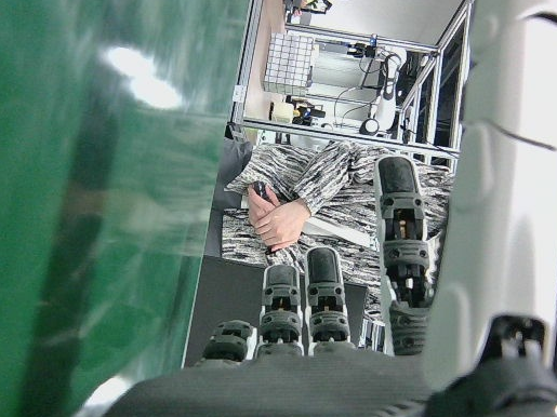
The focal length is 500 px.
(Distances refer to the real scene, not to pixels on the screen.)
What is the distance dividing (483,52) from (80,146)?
0.155 meters

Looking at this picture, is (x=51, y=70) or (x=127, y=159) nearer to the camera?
(x=51, y=70)

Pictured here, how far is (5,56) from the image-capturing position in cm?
13.5

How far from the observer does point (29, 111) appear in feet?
0.486

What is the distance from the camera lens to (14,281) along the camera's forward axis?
15.4 centimetres

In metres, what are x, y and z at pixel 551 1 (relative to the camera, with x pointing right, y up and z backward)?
(0.101, 0.077, -0.184)

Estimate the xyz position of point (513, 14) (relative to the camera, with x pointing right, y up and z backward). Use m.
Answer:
(0.088, 0.072, -0.187)

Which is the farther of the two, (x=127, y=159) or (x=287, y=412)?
(x=127, y=159)

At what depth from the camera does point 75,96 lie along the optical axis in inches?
6.76

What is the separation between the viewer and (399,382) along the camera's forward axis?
18.2cm

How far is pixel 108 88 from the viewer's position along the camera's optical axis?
0.637ft

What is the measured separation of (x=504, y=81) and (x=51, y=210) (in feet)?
0.548

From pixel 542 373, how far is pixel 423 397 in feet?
0.140

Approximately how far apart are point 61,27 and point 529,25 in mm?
162

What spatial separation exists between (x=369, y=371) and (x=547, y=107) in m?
0.125

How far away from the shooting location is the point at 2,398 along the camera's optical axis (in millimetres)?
158

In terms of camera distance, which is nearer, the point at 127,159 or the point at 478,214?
the point at 478,214

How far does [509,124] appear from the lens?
18.2cm

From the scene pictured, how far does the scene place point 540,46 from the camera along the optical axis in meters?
0.183

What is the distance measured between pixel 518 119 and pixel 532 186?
25 mm

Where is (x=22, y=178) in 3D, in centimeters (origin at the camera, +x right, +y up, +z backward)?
(-7.5, 0.9, -15.0)
